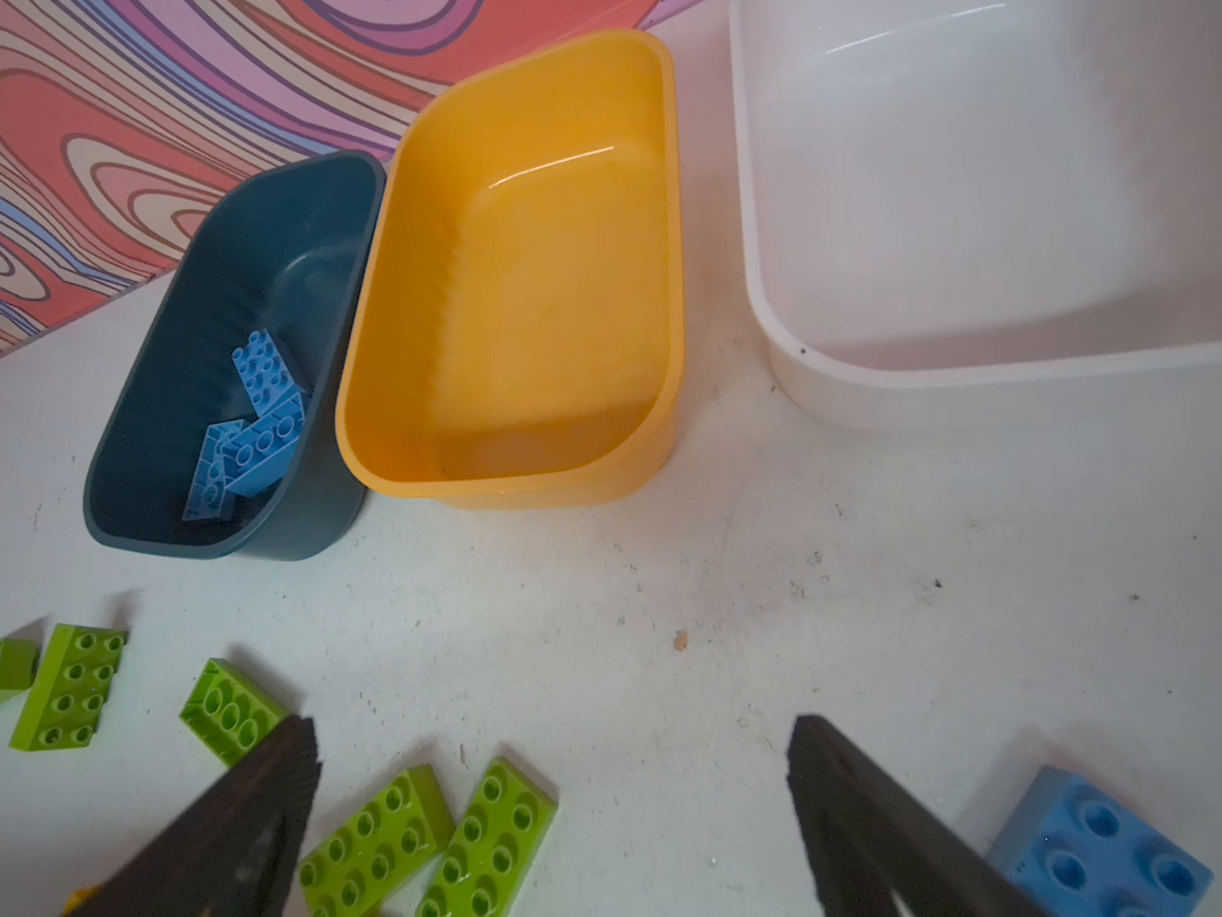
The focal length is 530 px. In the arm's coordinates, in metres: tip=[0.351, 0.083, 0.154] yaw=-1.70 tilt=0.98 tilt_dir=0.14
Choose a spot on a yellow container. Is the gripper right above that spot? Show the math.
Yellow container: pixel (515, 361)
Where the gripper would land: (669, 730)
Gap right in the picture ≈ -0.066 m
Gap up in the picture ≈ 0.177 m
Picture right, in the arm's axes = (cos(yaw), sin(yaw)) = (cos(-1.70), sin(-1.70)) = (-0.129, -0.992)
Picture up, in the arm's axes = (-sin(yaw), cos(yaw)) = (0.992, -0.129)
Move = gap right * picture right + gap up * picture up = -0.066 * (-0.129, -0.992) + 0.177 * (0.992, -0.129) = (0.184, 0.043) m
Goal = tip + move = (0.351, 0.083) + (0.184, 0.043) = (0.535, 0.126) m
Length of the move = sqrt(0.184^2 + 0.043^2) = 0.189 m
Lined up (within 0.02 m)? 0.189 >= 0.02, so no
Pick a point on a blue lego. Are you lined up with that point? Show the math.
Blue lego: pixel (211, 502)
Where the gripper would land: (669, 730)
Gap right in the picture ≈ -0.273 m
Gap up in the picture ≈ 0.123 m
Picture right, in the arm's axes = (cos(yaw), sin(yaw)) = (cos(-1.70), sin(-1.70)) = (-0.129, -0.992)
Picture up, in the arm's axes = (-sin(yaw), cos(yaw)) = (0.992, -0.129)
Move = gap right * picture right + gap up * picture up = -0.273 * (-0.129, -0.992) + 0.123 * (0.992, -0.129) = (0.157, 0.255) m
Goal = tip + move = (0.351, 0.083) + (0.157, 0.255) = (0.508, 0.338) m
Length of the move = sqrt(0.157^2 + 0.255^2) = 0.299 m
Lined up (within 0.02 m)? 0.299 >= 0.02, so no
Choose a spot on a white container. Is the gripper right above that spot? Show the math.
White container: pixel (1033, 159)
Where the gripper would land: (669, 730)
Gap right in the picture ≈ 0.192 m
Gap up in the picture ≈ 0.217 m
Picture right, in the arm's axes = (cos(yaw), sin(yaw)) = (cos(-1.70), sin(-1.70)) = (-0.129, -0.992)
Picture up, in the arm's axes = (-sin(yaw), cos(yaw)) = (0.992, -0.129)
Move = gap right * picture right + gap up * picture up = 0.192 * (-0.129, -0.992) + 0.217 * (0.992, -0.129) = (0.190, -0.218) m
Goal = tip + move = (0.351, 0.083) + (0.190, -0.218) = (0.541, -0.135) m
Length of the move = sqrt(0.190^2 + (-0.218)^2) = 0.289 m
Lined up (within 0.02 m)? 0.289 >= 0.02, so no
